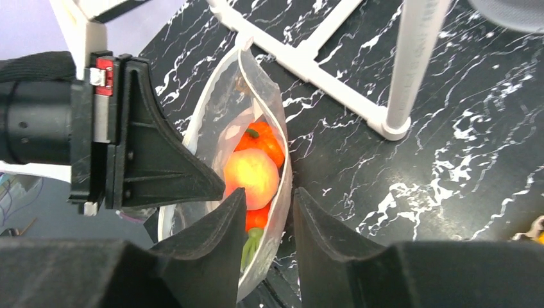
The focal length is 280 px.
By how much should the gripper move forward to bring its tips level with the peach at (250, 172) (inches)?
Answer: 4.3 in
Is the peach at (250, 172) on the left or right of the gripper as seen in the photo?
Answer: left
